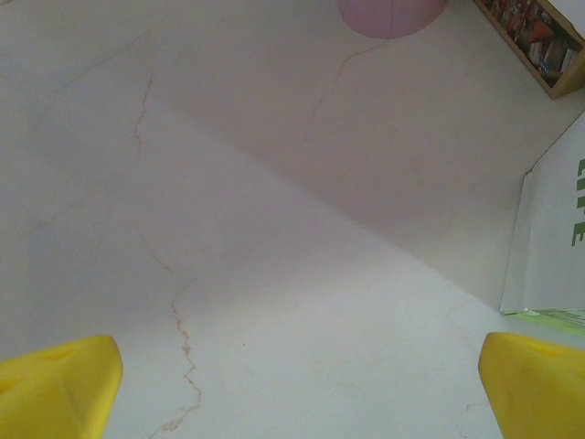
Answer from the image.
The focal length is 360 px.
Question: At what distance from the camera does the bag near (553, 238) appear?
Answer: 19cm.

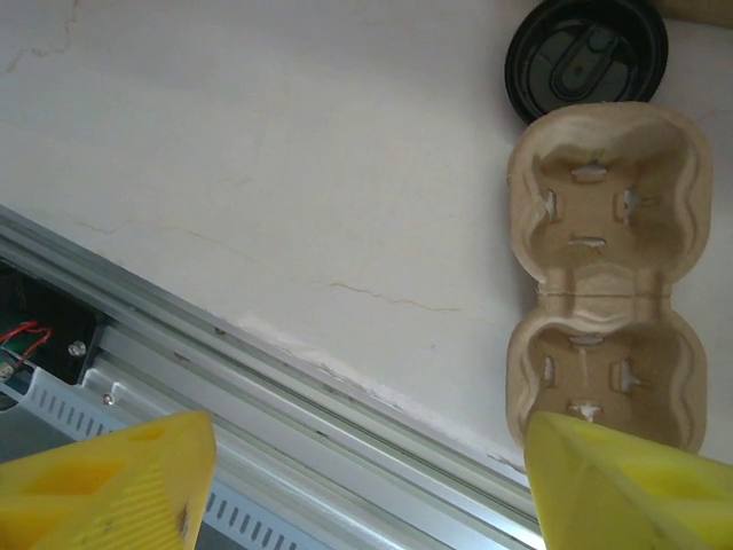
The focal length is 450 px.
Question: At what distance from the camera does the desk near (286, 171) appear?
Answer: 34cm.

